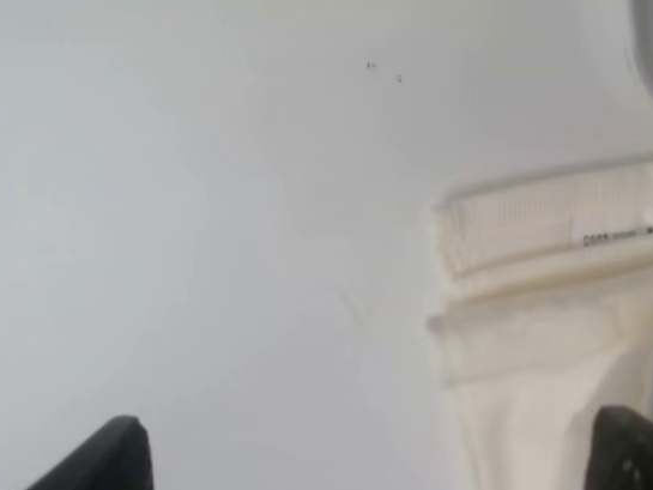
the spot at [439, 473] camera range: 0.24 m
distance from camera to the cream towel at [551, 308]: 0.22 m
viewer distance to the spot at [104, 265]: 0.23 m
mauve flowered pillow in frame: no
